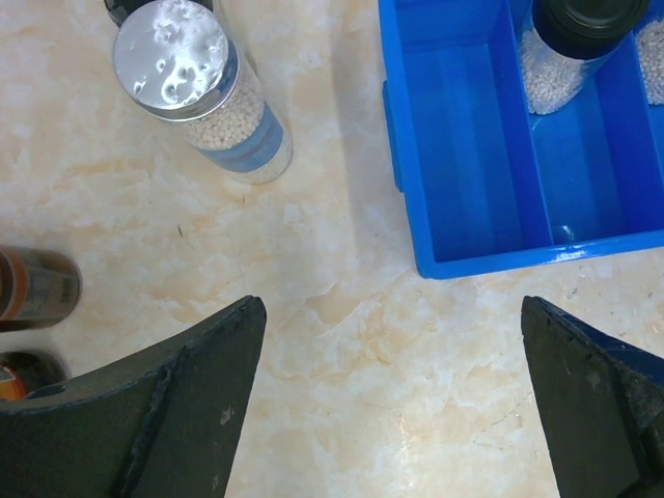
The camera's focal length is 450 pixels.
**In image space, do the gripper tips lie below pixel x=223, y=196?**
Yes.

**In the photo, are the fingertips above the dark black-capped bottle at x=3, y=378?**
Yes.

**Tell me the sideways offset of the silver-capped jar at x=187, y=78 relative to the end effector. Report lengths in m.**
Just about 0.097 metres to the left.

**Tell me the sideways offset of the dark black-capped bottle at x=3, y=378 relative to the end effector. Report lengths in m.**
Just about 0.253 metres to the left.

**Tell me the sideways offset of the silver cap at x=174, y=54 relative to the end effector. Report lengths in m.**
Just about 0.103 metres to the left.

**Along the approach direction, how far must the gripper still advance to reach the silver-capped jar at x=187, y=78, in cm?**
Approx. 11.7 centimetres.

